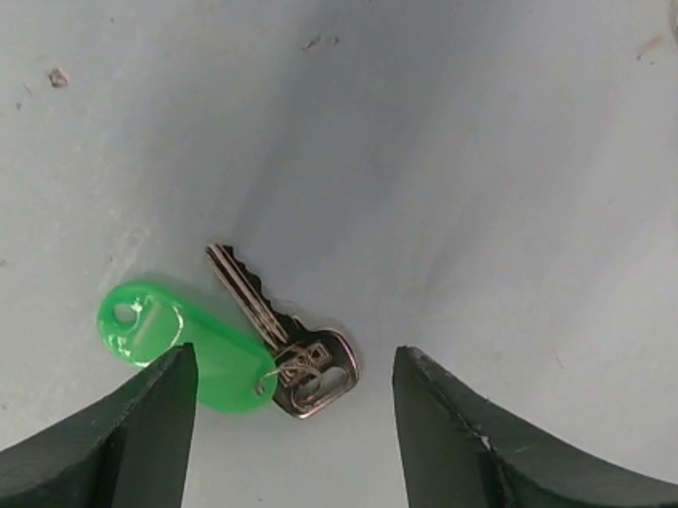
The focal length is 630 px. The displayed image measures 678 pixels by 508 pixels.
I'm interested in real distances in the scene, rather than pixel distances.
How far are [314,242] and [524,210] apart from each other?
0.052 meters

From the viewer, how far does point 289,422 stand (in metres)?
0.169

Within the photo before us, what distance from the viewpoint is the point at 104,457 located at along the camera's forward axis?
81 millimetres

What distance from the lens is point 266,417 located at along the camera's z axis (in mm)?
168

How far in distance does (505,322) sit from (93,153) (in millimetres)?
111

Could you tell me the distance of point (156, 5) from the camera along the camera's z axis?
0.440 ft

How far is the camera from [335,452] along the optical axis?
17.4 cm

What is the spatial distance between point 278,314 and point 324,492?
0.191 ft

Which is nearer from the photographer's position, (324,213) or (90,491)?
(90,491)

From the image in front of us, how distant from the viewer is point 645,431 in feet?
0.596

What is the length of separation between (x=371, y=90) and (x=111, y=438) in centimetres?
9.4

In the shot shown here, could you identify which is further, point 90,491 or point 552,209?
point 552,209

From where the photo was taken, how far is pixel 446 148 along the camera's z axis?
0.493 feet

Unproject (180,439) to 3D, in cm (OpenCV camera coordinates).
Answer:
(-3.2, 3.8, 12.4)

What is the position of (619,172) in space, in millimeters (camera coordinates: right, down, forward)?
(68, -20, 157)

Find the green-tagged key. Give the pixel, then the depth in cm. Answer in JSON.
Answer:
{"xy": [220, 364], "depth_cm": 15.8}

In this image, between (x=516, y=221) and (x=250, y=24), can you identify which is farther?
(x=516, y=221)

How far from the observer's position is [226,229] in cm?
15.1
